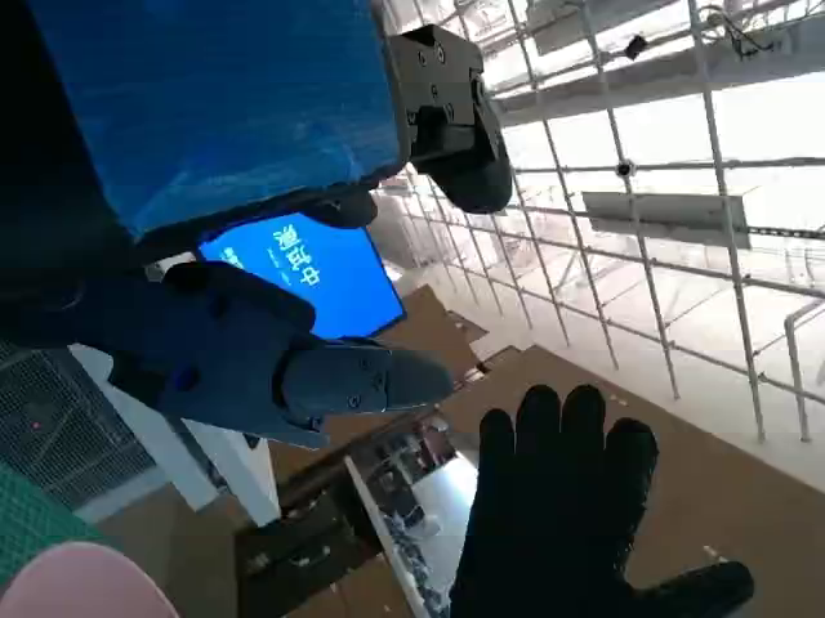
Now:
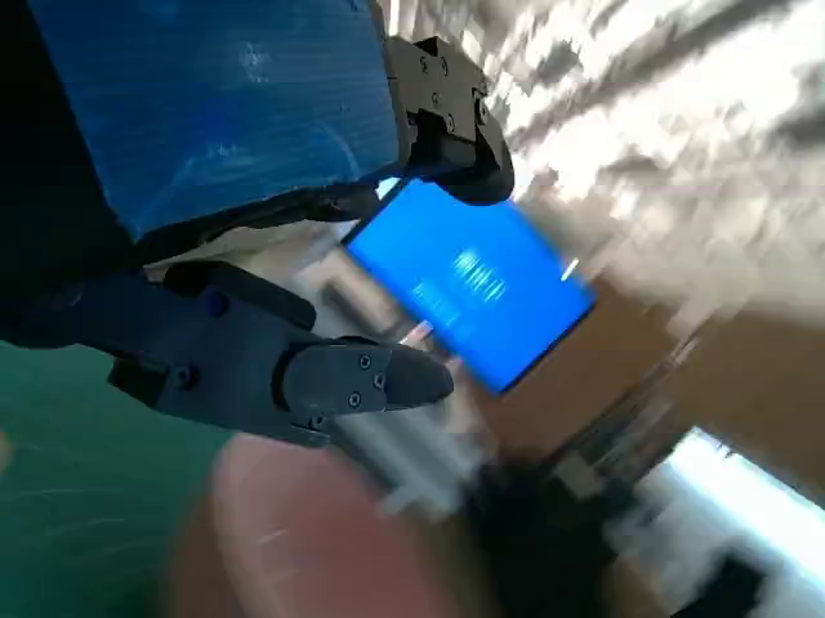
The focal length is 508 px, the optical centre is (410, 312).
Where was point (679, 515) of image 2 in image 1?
[442, 519]
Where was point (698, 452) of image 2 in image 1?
[470, 464]
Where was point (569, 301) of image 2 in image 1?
[382, 302]
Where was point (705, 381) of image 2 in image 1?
[490, 401]
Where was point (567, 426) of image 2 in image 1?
[361, 423]
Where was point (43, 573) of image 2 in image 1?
out of view
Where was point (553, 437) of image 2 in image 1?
[346, 431]
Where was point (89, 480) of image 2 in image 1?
out of view
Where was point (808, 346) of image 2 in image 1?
[573, 385]
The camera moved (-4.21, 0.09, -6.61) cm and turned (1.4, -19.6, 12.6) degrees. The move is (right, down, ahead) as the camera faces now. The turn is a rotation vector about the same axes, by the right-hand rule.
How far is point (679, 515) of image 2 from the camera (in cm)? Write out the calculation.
Match in image 1: (442, 519)
Lens distortion: small
Corrected for the turn = (442, 519) rotated by (-1.4, 19.6, -12.6) degrees = (681, 522)
Shift in y = 522 - 515 = 7 px, too small to triangulate
Depth by eye ≈ 244.4 cm
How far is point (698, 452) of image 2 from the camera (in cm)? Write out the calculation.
Match in image 1: (470, 464)
Lens distortion: small
Corrected for the turn = (470, 464) rotated by (-1.4, 19.6, -12.6) degrees = (701, 457)
Shift in y = 457 - 452 = 5 px, too small to triangulate
Depth by eye ≈ 258.5 cm
